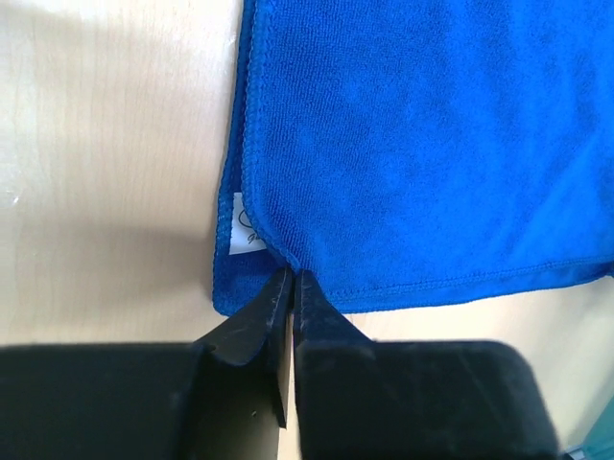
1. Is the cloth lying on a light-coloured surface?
Yes, the cloth is lying on a light-coloured surface.
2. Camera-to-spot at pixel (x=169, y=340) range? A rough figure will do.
16 centimetres.
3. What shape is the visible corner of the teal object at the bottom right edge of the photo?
Roughly triangular
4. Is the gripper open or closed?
Closed
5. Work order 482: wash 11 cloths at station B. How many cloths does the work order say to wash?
The work order says to wash 11 cloths.
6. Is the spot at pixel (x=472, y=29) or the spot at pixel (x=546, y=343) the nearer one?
The spot at pixel (x=472, y=29).
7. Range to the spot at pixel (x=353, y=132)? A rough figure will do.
15 centimetres.
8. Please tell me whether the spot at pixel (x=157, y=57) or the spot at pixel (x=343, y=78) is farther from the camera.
The spot at pixel (x=343, y=78).
